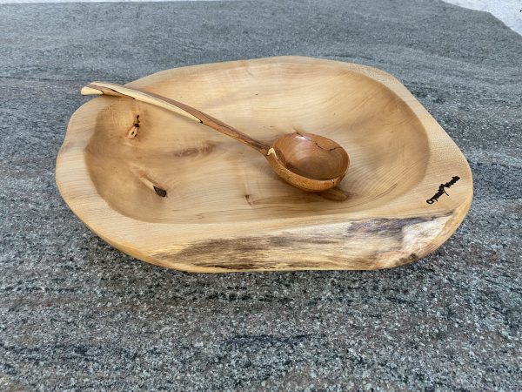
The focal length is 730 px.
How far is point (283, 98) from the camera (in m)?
0.808
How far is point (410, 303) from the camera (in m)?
0.622
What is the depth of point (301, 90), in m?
0.807
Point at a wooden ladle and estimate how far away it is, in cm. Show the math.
Position in the image: (280, 155)
Edges: (92, 82), (345, 173)
Size in pixels = sqrt((345 - 92)^2 + (173 - 82)^2) = 269 px
Actual size: about 26.8 cm
Distance = focal length * actual size / size in pixels = 730 * 26.8 / 269 = 72.7 cm
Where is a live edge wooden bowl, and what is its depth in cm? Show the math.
Position in the image: (244, 185)
Edges: (56, 165), (471, 175)
Size in pixels = sqrt((471 - 56)^2 + (175 - 165)^2) = 415 px
Actual size: about 38.7 cm
Distance = focal length * actual size / size in pixels = 730 * 38.7 / 415 = 68.1 cm
